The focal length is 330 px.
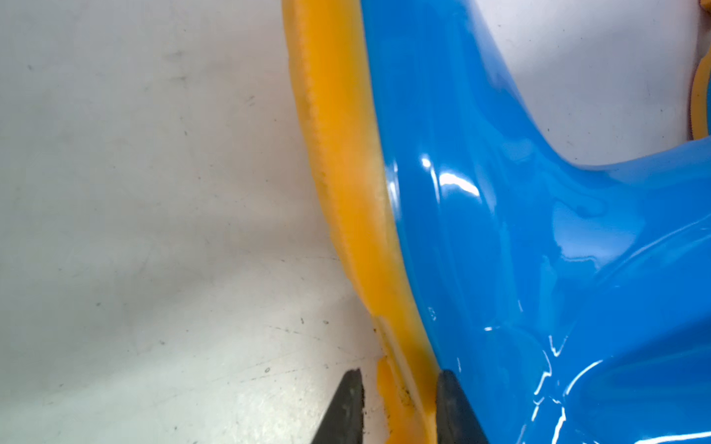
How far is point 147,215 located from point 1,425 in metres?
0.066

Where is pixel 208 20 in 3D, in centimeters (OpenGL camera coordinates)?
(-5.2, 6.8, -12.0)

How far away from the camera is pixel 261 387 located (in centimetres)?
14.1

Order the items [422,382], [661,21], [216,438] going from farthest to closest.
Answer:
[661,21] → [216,438] → [422,382]

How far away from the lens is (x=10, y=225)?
10.6cm

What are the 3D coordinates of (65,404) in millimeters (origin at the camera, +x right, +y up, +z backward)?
(-89, -52, -116)

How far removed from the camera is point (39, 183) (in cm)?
10.7

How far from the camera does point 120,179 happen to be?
115mm

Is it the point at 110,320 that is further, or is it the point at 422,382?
the point at 110,320

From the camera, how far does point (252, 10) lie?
12.6cm

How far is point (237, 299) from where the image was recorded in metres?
0.134

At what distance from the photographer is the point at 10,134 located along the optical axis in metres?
0.104

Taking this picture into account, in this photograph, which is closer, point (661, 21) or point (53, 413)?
point (53, 413)

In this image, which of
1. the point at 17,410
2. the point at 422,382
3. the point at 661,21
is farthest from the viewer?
the point at 661,21

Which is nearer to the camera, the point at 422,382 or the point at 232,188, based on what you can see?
the point at 422,382

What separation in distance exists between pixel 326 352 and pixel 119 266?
0.083m

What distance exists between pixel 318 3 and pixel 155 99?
8.1cm

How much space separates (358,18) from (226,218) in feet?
0.295

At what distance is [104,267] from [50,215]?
0.020 meters

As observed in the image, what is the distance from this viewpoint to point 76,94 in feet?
0.356

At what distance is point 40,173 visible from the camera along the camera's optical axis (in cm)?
10.7

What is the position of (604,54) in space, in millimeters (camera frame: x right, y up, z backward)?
(182, 114, -219)

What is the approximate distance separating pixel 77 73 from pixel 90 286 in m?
0.062
